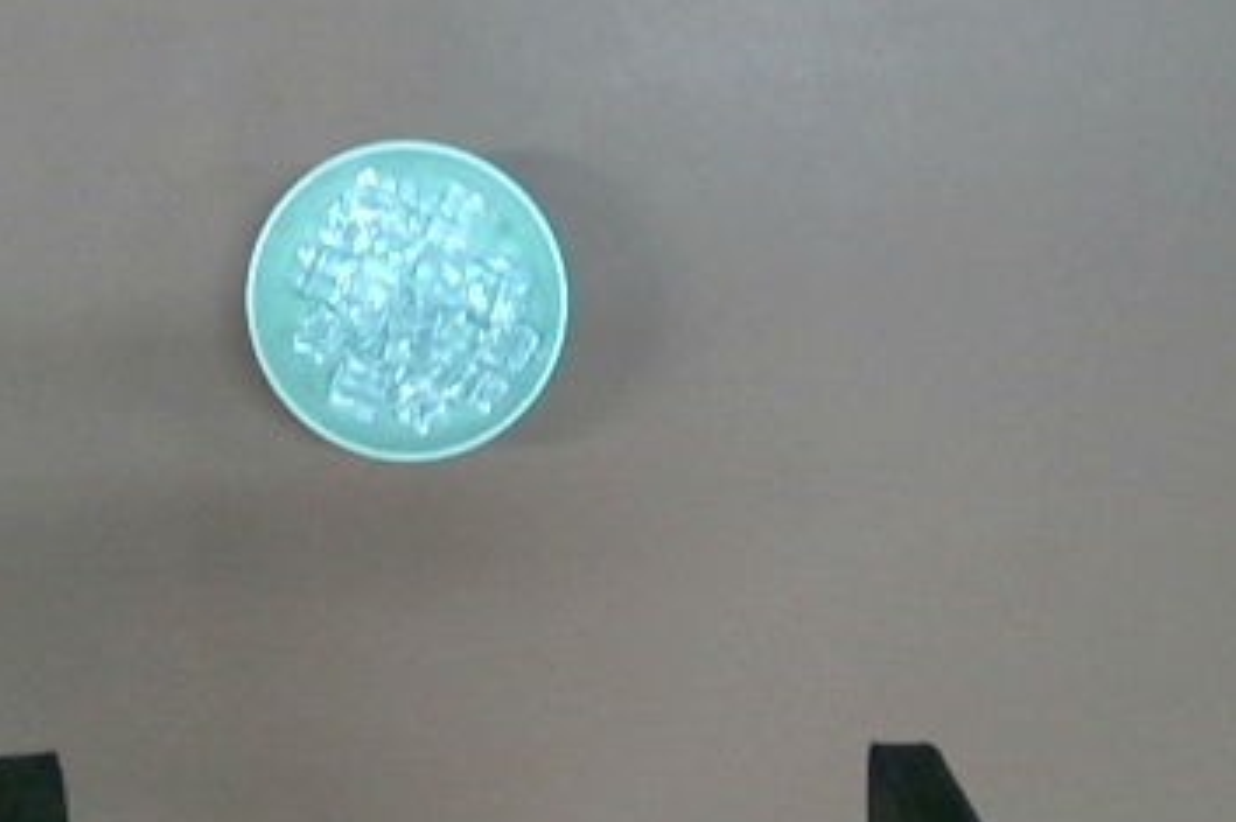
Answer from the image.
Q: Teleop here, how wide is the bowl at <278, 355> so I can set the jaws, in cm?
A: 13.8 cm.
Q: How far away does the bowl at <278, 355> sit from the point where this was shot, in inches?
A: 23.0 in.
